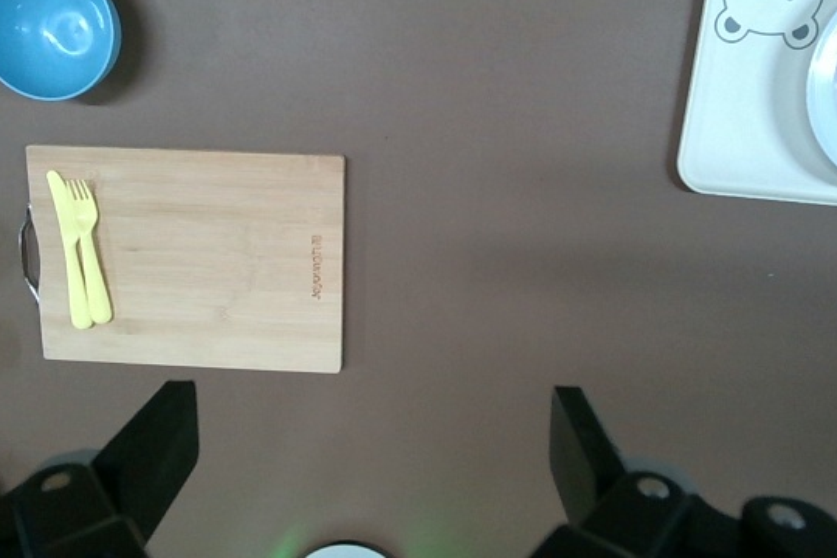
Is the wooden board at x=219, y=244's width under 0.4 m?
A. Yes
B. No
A
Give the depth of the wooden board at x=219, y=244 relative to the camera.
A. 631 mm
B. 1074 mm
A
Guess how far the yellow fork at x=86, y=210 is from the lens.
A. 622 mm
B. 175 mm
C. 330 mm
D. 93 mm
A
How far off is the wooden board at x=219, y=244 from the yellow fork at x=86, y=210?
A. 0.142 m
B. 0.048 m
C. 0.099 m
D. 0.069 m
A
